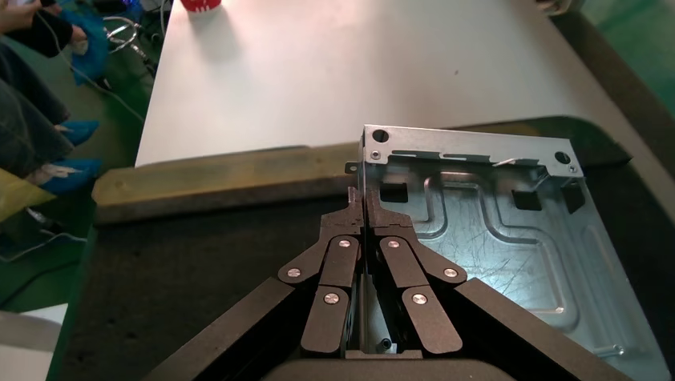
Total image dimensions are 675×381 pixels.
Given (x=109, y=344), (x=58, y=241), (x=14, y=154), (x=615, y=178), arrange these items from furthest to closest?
1. (x=58, y=241)
2. (x=14, y=154)
3. (x=615, y=178)
4. (x=109, y=344)

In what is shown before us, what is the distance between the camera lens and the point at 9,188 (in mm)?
1031

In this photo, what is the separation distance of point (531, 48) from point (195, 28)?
1.651 feet

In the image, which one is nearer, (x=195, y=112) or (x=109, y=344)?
(x=109, y=344)

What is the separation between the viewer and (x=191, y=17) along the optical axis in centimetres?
57.8

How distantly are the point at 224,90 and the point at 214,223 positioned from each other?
9.18 inches

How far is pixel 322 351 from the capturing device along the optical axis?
0.245 ft

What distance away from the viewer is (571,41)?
1.565 feet

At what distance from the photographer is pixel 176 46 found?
53.7 centimetres

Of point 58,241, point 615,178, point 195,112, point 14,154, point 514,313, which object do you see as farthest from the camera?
point 58,241

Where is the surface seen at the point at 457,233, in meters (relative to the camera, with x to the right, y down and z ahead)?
(0.059, 0.021, 0.173)

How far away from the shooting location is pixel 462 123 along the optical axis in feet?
1.350

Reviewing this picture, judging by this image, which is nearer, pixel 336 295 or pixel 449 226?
pixel 336 295

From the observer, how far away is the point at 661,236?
12.13 inches

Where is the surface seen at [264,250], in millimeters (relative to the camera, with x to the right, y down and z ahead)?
(-61, 51, 297)

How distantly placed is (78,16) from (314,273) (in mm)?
1957

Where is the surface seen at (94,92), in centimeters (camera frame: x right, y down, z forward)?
(-116.7, -47.3, 168.0)

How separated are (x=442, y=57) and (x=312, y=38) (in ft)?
0.634

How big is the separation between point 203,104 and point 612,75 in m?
0.525

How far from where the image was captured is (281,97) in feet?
1.505

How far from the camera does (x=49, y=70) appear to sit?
1.784 metres

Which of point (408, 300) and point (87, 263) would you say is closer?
point (408, 300)

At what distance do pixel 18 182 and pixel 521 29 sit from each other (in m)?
1.370
